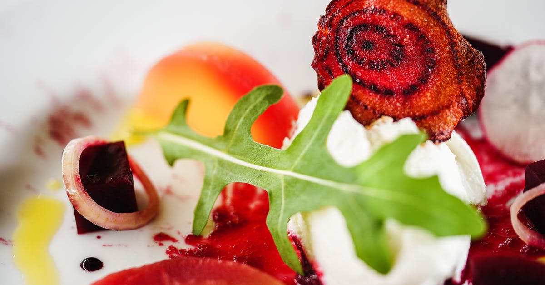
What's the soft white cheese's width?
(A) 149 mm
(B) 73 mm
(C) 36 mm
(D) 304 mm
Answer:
(C)
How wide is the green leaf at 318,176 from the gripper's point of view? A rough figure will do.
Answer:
32 mm
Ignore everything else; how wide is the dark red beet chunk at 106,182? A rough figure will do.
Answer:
10 mm
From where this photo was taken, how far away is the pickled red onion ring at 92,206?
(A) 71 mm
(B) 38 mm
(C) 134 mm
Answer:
(C)
